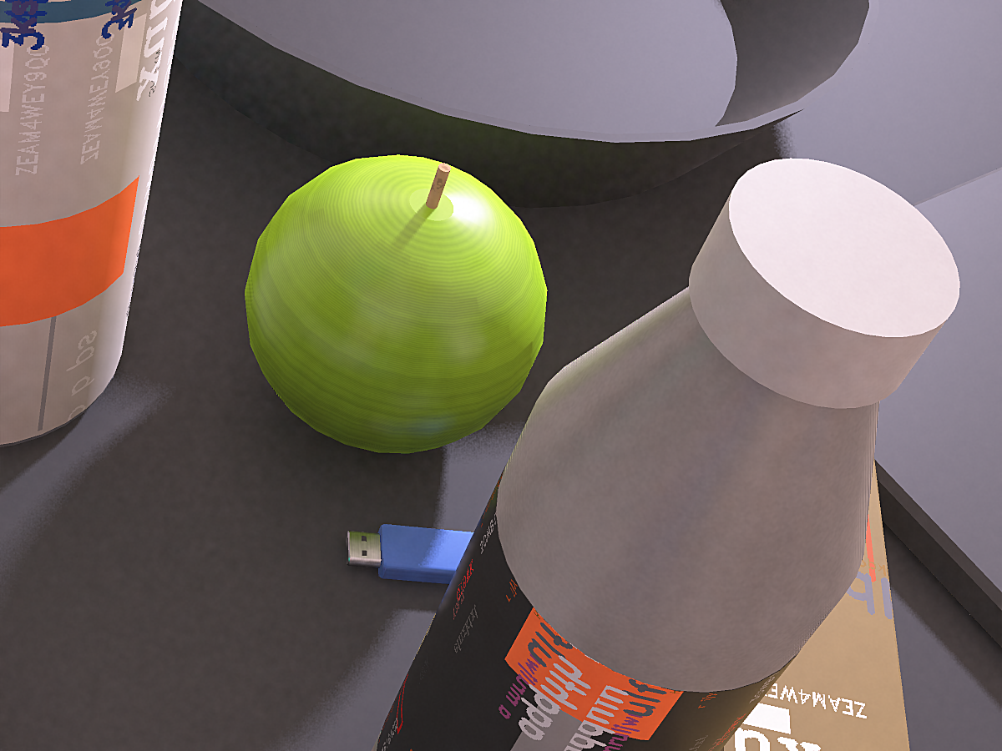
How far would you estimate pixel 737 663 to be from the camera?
0.705ft

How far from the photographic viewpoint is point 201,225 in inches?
15.03

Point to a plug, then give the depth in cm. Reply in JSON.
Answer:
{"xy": [408, 552], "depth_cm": 33.0}

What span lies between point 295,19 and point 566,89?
7.9 cm

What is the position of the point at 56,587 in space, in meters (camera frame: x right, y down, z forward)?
(-0.086, 0.041, 0.306)

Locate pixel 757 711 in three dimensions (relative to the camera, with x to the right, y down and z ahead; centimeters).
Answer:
(4.4, 5.8, 27.3)

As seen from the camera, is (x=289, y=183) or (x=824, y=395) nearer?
(x=824, y=395)

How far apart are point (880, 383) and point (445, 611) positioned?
0.09m

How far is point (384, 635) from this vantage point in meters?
0.32

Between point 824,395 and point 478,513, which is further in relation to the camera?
point 478,513

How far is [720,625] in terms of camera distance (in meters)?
0.21

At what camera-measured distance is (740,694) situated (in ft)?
0.73

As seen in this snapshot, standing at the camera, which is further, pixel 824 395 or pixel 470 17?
pixel 470 17

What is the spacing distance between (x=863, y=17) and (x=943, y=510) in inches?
5.96

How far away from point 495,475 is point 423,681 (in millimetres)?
103

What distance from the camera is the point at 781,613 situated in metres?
0.21

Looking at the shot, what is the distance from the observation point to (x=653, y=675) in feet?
0.71

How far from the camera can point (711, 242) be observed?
193mm
